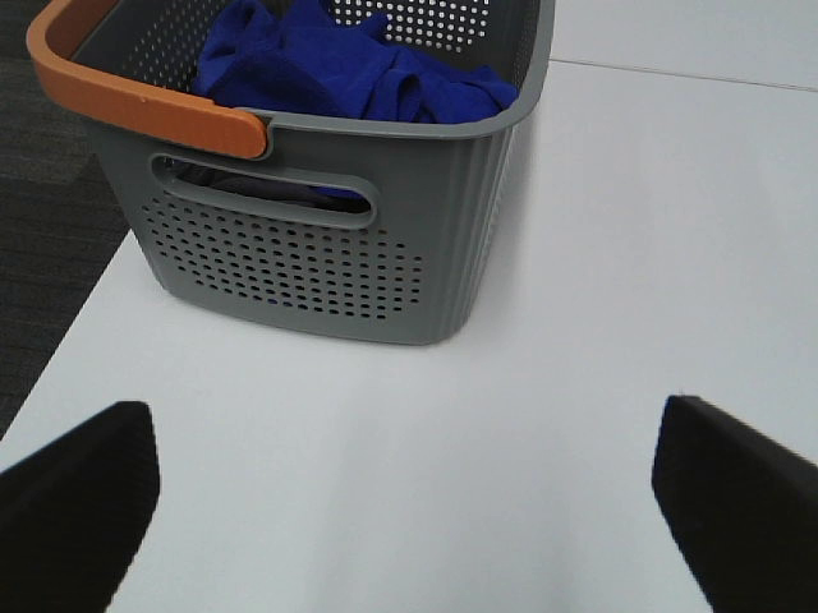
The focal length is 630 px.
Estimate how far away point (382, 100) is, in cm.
43.5
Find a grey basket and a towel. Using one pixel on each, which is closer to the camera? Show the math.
Grey basket: pixel (321, 256), depth ≈ 36.1 cm
Towel: pixel (347, 65), depth ≈ 48.9 cm
Depths: 36.1 < 48.9
Closer: grey basket
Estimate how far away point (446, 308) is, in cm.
40.1
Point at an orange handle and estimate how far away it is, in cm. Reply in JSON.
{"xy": [129, 107], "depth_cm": 29.4}
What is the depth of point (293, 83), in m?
0.409
